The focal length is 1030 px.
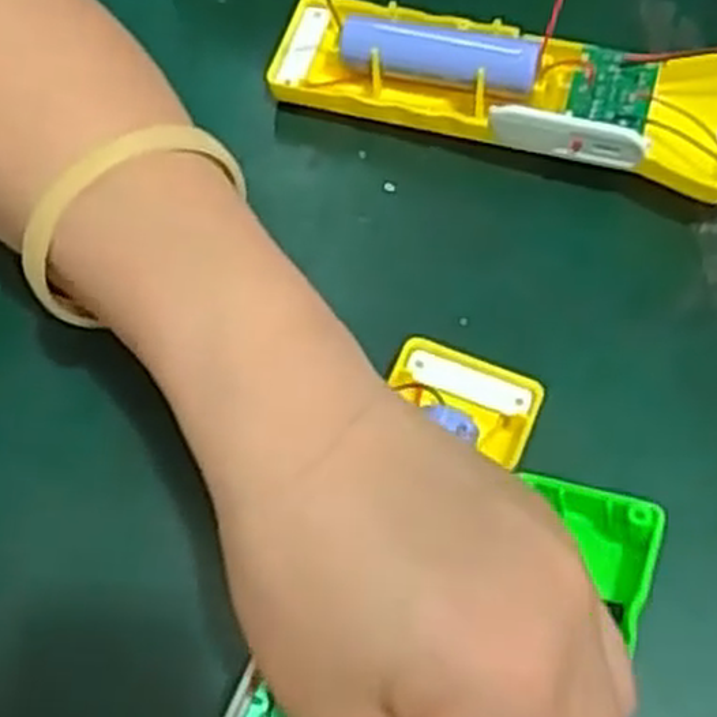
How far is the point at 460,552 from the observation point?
0.681 feet

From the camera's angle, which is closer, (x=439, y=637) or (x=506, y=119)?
(x=439, y=637)

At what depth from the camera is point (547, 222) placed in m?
0.34

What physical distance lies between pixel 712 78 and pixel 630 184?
0.05m

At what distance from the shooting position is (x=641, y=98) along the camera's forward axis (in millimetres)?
326

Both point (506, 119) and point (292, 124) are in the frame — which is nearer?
point (506, 119)

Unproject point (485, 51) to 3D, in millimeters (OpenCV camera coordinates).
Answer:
(41, -99, 328)

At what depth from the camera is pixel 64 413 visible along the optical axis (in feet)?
1.05

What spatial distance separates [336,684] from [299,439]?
0.161 feet

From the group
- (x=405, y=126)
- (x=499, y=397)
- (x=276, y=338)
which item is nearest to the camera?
(x=276, y=338)

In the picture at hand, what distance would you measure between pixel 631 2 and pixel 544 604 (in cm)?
25.4

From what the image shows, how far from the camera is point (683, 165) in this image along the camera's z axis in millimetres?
322

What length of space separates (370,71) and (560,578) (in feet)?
0.65

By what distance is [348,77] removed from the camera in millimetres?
348

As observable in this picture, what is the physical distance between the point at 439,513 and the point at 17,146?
13.6cm

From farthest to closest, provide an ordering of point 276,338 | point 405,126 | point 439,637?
point 405,126
point 276,338
point 439,637

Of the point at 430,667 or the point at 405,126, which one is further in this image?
the point at 405,126

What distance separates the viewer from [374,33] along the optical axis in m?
0.34

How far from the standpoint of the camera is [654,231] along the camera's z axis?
33.7 centimetres

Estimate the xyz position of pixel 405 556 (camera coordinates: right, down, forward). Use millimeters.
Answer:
(9, 39, 204)

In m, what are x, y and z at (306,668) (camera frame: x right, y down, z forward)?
(-0.011, 0.062, 0.209)

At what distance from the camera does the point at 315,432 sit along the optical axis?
21.3 cm

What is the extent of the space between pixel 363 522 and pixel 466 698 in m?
0.04
